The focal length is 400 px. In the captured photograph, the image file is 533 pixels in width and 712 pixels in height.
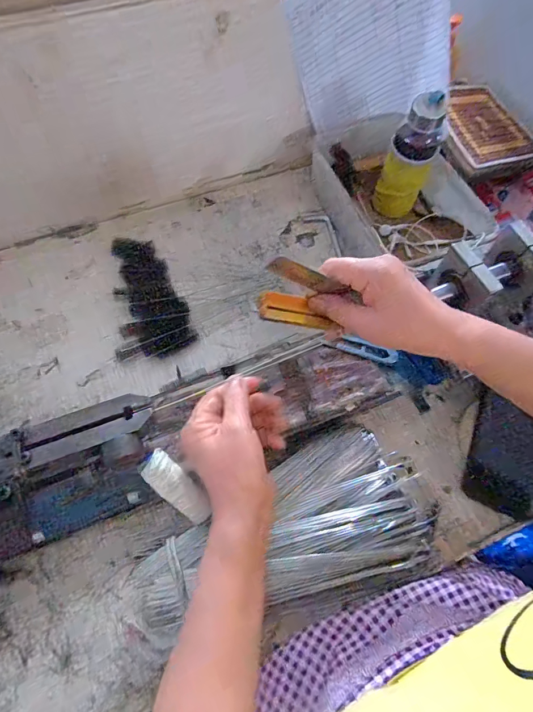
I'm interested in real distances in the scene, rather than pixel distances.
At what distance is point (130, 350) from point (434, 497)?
16.01 inches

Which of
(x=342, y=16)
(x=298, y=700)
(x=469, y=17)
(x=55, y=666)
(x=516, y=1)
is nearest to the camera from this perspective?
(x=298, y=700)

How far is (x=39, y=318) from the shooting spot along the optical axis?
0.542 m

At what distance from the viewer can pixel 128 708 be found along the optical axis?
0.363 m

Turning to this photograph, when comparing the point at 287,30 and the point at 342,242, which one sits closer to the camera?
the point at 287,30

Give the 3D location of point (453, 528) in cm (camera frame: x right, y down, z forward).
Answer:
(20.8, 19.1, 44.3)

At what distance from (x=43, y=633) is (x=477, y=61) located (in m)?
1.728

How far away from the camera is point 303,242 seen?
0.604 metres

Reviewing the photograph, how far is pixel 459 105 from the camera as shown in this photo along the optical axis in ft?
3.496

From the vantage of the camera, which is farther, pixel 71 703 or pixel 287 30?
pixel 287 30

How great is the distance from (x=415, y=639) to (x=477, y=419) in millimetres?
258

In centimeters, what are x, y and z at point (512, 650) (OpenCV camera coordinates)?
(14.3, 17.1, 23.2)

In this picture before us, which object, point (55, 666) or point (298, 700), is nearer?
point (298, 700)

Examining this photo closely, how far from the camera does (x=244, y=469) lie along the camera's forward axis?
0.308 metres

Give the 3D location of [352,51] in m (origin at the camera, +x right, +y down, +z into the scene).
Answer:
(0.113, -0.397, 0.523)

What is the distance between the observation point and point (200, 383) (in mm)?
459

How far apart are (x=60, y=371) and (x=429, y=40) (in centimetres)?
64.1

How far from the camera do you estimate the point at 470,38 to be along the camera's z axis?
1252 mm

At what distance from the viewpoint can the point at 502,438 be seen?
471 millimetres

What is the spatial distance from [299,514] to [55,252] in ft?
1.600

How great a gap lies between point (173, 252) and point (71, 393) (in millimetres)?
240

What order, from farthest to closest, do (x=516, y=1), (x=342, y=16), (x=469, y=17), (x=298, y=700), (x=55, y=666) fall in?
(x=469, y=17) → (x=516, y=1) → (x=342, y=16) → (x=55, y=666) → (x=298, y=700)

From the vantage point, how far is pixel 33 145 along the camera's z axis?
54.9 cm
